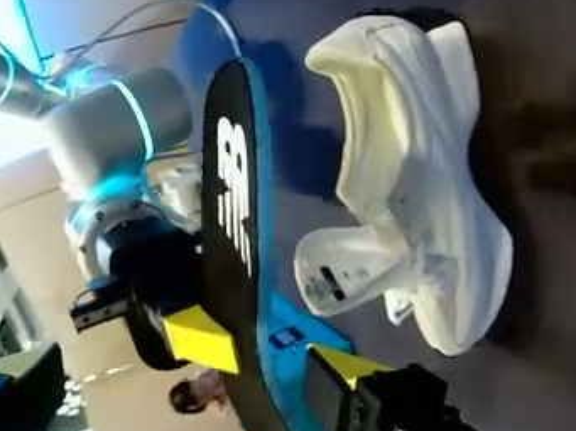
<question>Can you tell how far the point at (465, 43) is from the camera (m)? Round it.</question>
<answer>The distance between the lens and the point at (465, 43) is 0.22 m.</answer>
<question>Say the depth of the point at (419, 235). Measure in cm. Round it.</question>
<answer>The point at (419, 235) sits 23 cm from the camera.</answer>
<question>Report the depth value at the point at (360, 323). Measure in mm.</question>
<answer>From where the picture was taken, the point at (360, 323) is about 517 mm away.</answer>
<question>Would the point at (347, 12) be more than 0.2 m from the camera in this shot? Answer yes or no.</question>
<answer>yes</answer>
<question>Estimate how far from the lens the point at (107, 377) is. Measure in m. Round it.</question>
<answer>The point at (107, 377) lies at roughly 2.51 m from the camera.</answer>
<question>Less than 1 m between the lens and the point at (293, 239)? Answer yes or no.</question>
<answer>yes</answer>
